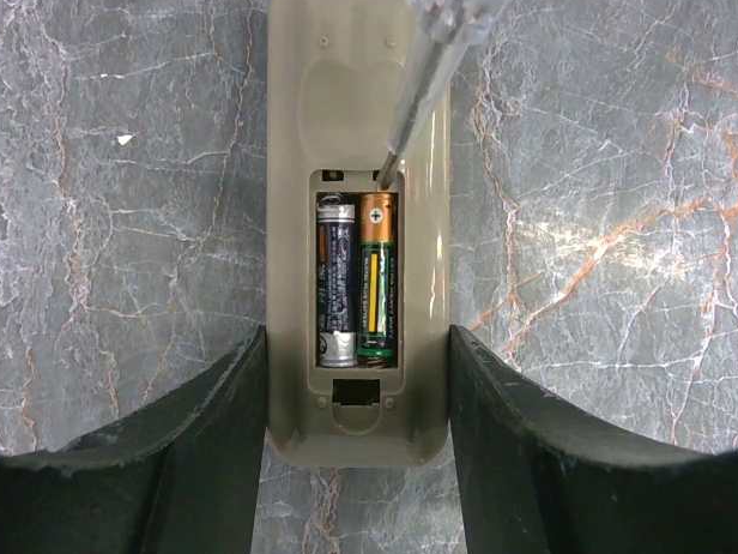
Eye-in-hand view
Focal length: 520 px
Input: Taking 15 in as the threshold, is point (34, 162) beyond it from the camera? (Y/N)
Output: N
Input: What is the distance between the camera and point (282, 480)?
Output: 6.0 in or so.
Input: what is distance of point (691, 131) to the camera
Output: I'd say 6.1 in.
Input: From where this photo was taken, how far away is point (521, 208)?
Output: The depth is 6.0 in.
